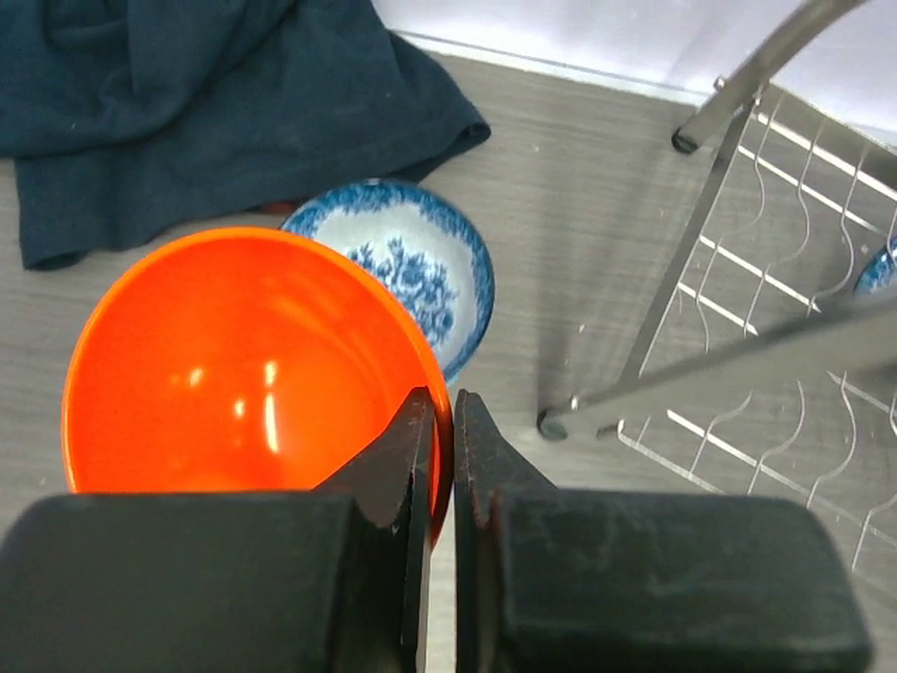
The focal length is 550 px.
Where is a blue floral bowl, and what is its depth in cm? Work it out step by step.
Pixel: (409, 237)
Edges: (337, 188), (487, 327)
Apparent size = sqrt((487 - 337)**2 + (327 - 188)**2) = 205 px
Real size ~ 10.3 cm
Depth = focal length * real size / apparent size = 550 * 10.3 / 205 = 27.6 cm
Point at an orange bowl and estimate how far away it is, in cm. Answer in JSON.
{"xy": [247, 358], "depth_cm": 16.8}
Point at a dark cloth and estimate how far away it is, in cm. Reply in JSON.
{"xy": [154, 115], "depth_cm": 34.1}
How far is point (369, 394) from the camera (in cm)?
16.5
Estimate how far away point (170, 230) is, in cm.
36.4
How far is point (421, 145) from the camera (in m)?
0.378
